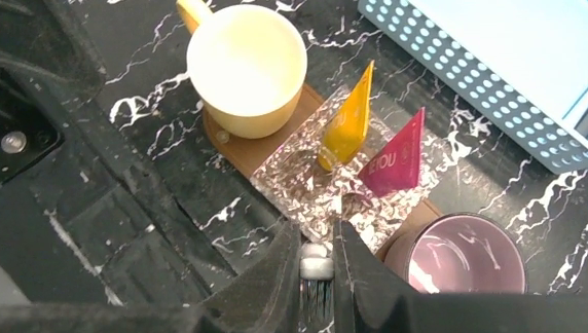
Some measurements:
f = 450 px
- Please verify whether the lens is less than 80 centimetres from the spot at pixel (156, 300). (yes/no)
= Yes.
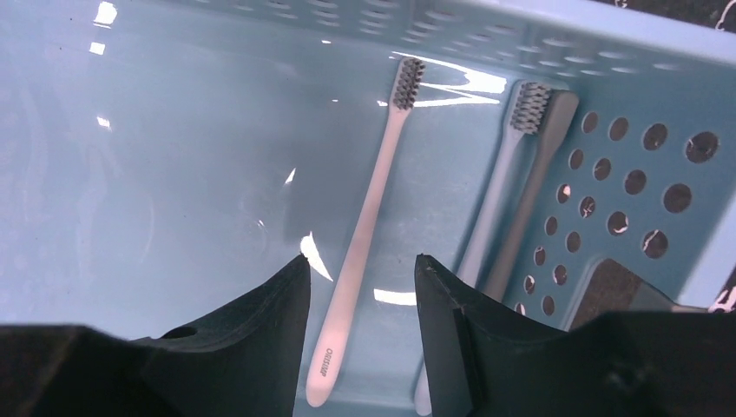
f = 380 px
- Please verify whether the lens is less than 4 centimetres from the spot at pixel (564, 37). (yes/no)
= No.
